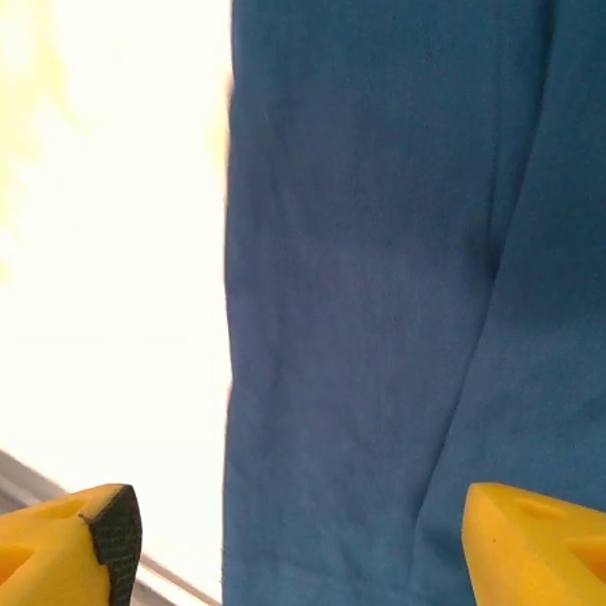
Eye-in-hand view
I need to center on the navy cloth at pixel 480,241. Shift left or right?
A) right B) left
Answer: A) right
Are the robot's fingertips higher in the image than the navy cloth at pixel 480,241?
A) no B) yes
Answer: A) no
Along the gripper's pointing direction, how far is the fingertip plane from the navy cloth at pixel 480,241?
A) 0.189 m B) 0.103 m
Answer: B) 0.103 m
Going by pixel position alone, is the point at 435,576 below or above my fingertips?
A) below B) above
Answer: A) below
